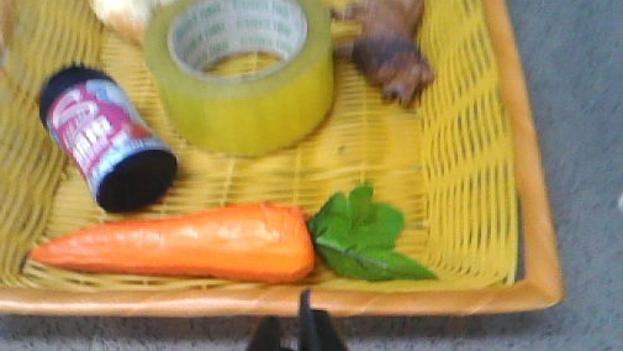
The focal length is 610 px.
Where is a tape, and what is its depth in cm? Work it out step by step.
Position in the image: (255, 113)
Opposite edges: (160, 90), (331, 44)
Span in pixels = sqrt((331 - 160)^2 + (90 - 44)^2) = 177 px
Actual span ≈ 9.9 cm
Distance = focal length * actual span / span in pixels = 610 * 9.9 / 177 = 34.1 cm
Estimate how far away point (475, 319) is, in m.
0.309
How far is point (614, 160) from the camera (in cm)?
36.6
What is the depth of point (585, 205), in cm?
34.8
